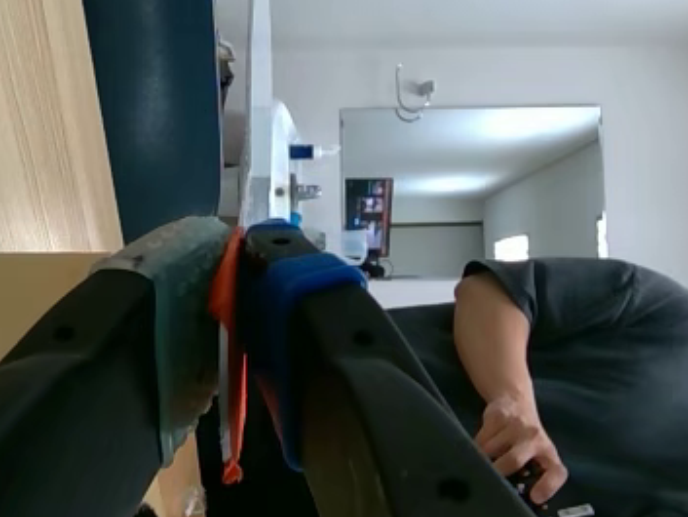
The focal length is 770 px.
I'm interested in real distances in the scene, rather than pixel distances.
Q: Pixel x=628, y=104 and pixel x=347, y=240: distance? No need to be exact. Use a full sentence.
A: In the real scene, pixel x=628, y=104 and pixel x=347, y=240 are separated by 1.1 metres, point to point.
Q: So is pixel x=628, y=104 further from the camera than 1 metre, would you say? Write 1 for yes and 0 for no.
A: 1
Q: Now determine: pixel x=591, y=469 or pixel x=347, y=240, which is farther from the camera? Use a full sentence.
A: Between pixel x=591, y=469 and pixel x=347, y=240, the more distant from the lens is pixel x=347, y=240.
Q: What's the difference between how far pixel x=410, y=219 is and how far pixel x=332, y=299 is from the camera? No need to be exact. Use a full sentence.
A: The depth of pixel x=410, y=219 minus the depth of pixel x=332, y=299 comes out to 3.0 metres.
Q: Any idea how far pixel x=589, y=219 is from pixel x=410, y=219? No need to be exact. Use a full sentence.
A: Measured in 3D, the distance from pixel x=589, y=219 to pixel x=410, y=219 is 0.7 metres.
Q: Checking: how far is pixel x=589, y=219 from my camera right now? No need to be exact. Use a full sentence.
A: Pixel x=589, y=219 lies at roughly 2.7 metres from the camera.
Q: What's the length of the vector from pixel x=332, y=299 to pixel x=591, y=469? No need to be exact. Use a full sentence.
A: Pixel x=332, y=299 and pixel x=591, y=469 are 1.0 metres apart.
